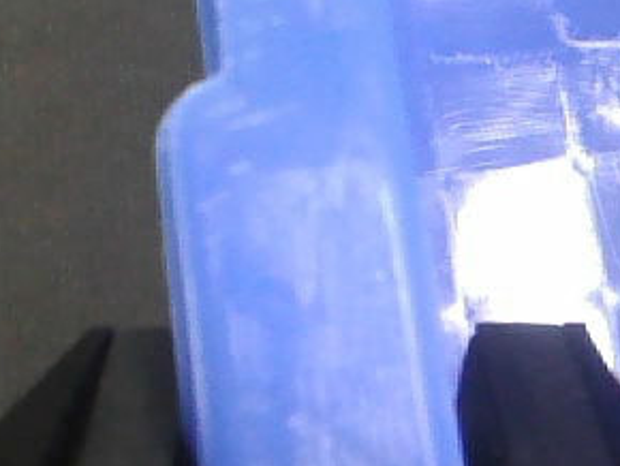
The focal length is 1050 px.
Comparing how far point x=569, y=214 and point x=274, y=293 are from the camera, the farther is point x=569, y=214.
The distance of point x=274, y=293 from point x=450, y=24 is about 20.1 cm.
Of point x=65, y=176 and point x=578, y=422, the camera is closer to point x=578, y=422.
Looking through the camera, point x=450, y=24 is about 27.6 cm away.
